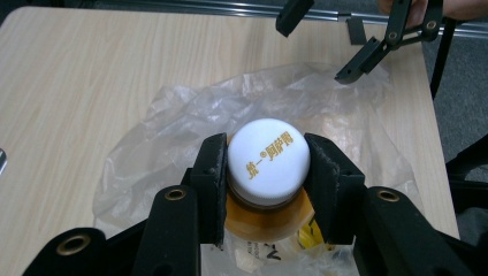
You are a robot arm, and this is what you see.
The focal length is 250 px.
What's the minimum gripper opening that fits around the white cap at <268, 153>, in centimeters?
About 3.0 cm
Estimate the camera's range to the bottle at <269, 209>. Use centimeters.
About 9.7 cm
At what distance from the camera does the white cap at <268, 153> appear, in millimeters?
About 92 mm
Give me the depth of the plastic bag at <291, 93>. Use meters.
About 0.273 m
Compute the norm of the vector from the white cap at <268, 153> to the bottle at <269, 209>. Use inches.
About 0.9 in
